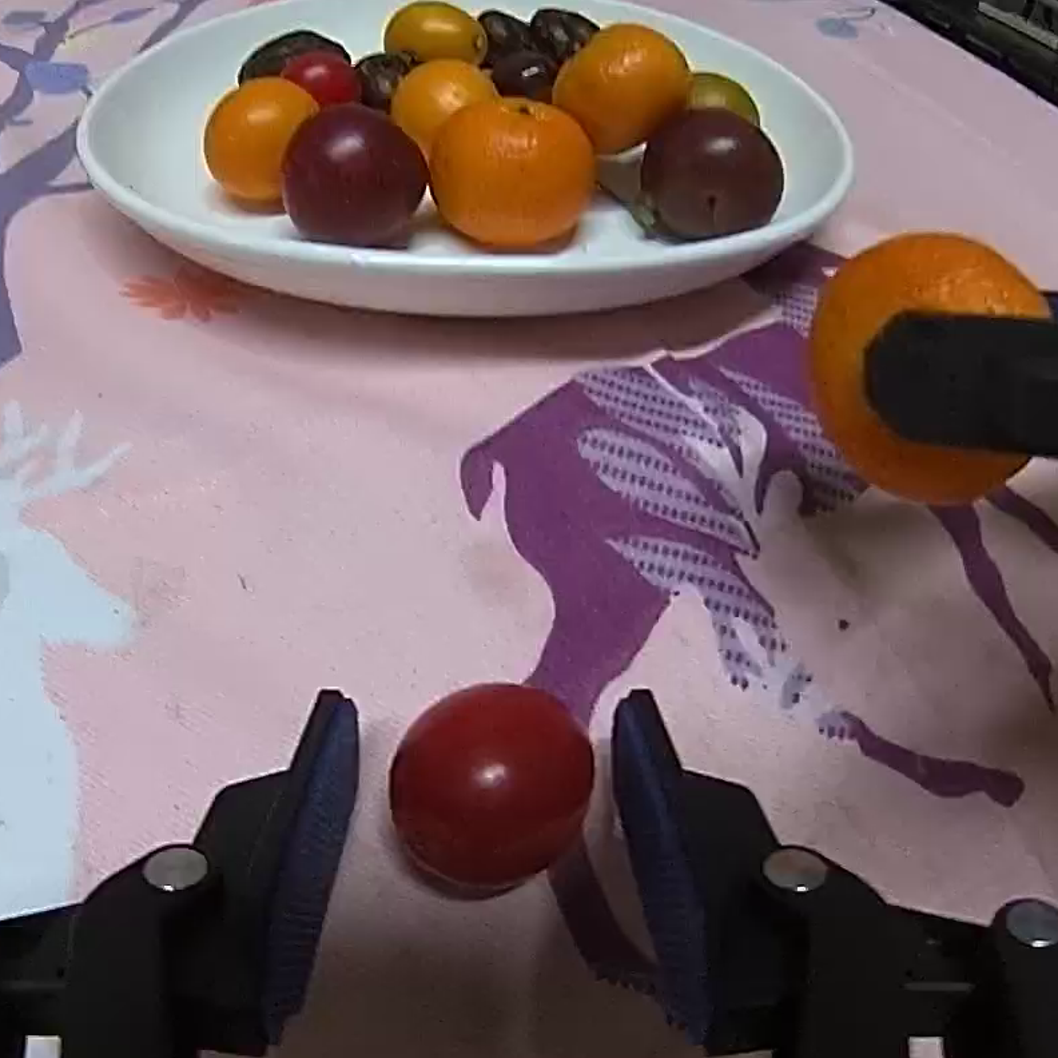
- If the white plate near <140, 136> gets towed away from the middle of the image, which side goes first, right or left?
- left
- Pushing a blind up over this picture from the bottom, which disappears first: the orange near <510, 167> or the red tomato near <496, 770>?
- the red tomato
